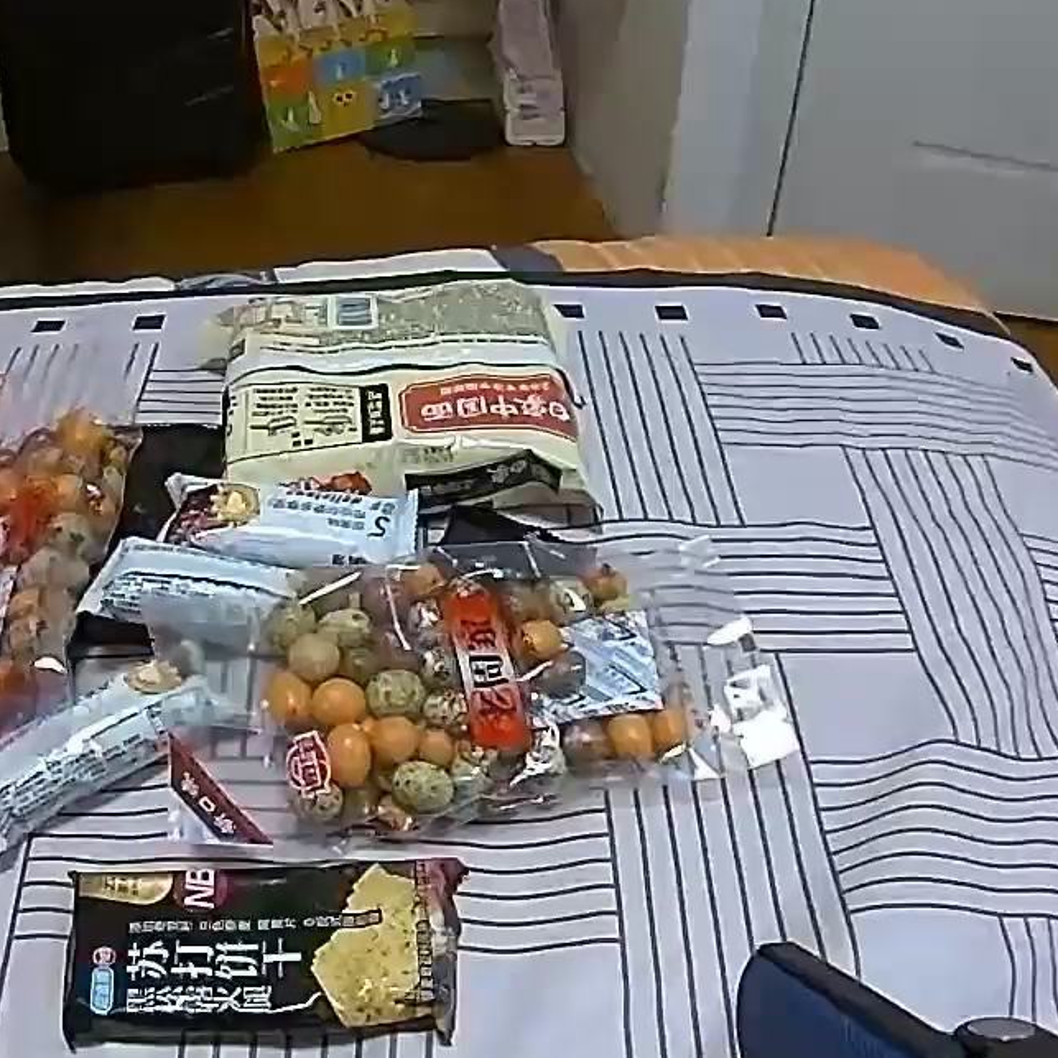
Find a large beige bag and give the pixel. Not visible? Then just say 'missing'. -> (400,390)
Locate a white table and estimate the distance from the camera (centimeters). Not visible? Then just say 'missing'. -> missing
